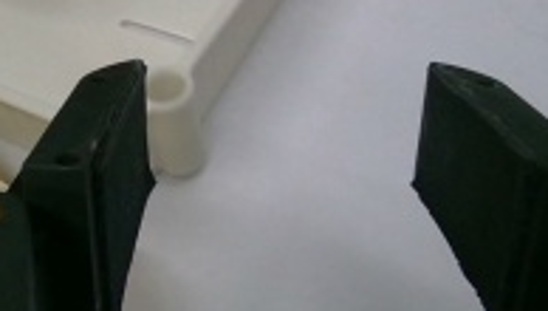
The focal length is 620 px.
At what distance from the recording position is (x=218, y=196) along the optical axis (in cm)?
19.7

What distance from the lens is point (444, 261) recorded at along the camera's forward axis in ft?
0.599

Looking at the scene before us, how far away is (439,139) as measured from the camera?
10.1 cm

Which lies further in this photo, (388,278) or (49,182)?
(388,278)

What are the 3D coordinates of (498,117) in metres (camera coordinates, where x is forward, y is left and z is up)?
(0.087, -0.031, 0.005)

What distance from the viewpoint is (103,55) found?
0.766 ft

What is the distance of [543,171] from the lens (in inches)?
2.98

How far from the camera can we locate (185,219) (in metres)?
0.193

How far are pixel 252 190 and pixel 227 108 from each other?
3.5cm

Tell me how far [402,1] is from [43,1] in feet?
0.497

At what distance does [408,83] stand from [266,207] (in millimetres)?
71

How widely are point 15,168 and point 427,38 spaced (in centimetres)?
15.7

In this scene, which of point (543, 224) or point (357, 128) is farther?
point (357, 128)

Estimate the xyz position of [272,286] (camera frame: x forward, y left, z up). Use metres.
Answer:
(0.180, 0.001, -0.037)

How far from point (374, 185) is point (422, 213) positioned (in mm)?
17

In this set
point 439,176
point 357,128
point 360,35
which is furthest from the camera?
point 360,35

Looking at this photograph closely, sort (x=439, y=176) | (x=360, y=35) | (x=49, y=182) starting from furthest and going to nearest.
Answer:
1. (x=360, y=35)
2. (x=439, y=176)
3. (x=49, y=182)

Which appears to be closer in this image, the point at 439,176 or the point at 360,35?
the point at 439,176

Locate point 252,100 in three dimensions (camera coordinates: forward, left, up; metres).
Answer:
(0.220, 0.008, 0.020)

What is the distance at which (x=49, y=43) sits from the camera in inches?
9.39

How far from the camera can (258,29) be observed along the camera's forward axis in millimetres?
232

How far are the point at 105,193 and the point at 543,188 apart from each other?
5.3 centimetres

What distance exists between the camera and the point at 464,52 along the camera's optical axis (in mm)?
229
